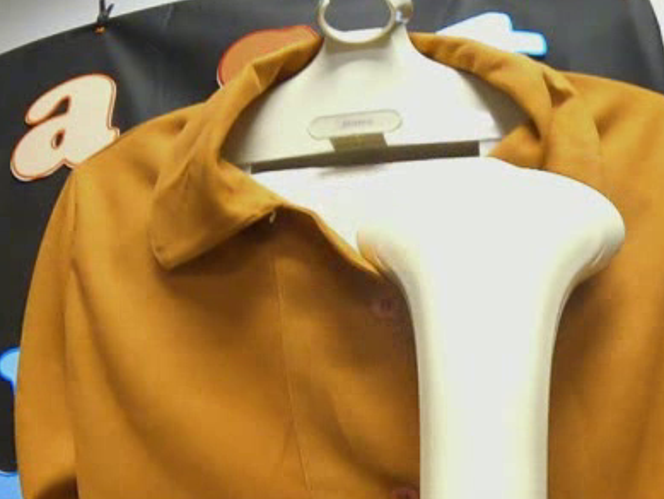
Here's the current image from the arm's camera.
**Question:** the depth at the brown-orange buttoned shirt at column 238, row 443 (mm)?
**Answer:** 233 mm

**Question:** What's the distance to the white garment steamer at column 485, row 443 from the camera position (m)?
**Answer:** 0.112 m

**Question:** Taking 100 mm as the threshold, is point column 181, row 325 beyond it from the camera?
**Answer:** yep

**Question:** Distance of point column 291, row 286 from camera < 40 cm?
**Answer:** yep

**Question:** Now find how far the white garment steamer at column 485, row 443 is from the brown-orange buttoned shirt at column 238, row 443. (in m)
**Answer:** 0.152 m

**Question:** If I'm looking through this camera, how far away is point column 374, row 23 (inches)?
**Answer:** 39.0 in

